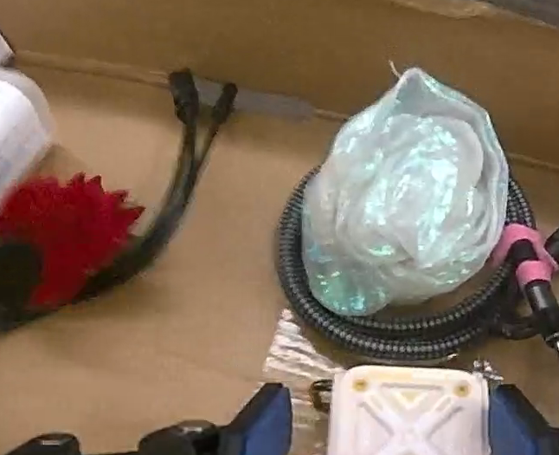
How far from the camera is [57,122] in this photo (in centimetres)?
27.8

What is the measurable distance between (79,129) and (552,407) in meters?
0.220

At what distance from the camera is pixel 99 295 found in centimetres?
22.6

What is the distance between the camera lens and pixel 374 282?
0.183 meters

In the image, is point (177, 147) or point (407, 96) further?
point (177, 147)

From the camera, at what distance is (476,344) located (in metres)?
0.195

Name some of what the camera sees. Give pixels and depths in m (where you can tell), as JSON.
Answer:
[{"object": "pale green bag", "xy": [408, 191], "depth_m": 0.175}, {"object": "red fabric flower", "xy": [69, 227], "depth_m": 0.211}, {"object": "coiled braided cable", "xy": [391, 329]}]

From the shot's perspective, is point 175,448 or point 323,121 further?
point 323,121

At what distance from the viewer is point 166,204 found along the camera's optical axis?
0.783 ft

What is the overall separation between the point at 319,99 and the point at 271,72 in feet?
0.073

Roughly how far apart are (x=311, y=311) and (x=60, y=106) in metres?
0.161

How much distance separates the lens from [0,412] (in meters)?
0.207

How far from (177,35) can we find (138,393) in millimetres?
140

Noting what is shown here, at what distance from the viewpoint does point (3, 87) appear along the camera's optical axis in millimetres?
236

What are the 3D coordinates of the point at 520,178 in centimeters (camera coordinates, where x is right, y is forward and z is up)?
(9.0, 23.0, 1.9)

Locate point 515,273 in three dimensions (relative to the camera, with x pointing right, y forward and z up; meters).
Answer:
(0.074, 0.192, -0.014)

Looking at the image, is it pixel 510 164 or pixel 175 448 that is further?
pixel 510 164

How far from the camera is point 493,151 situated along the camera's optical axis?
0.587ft
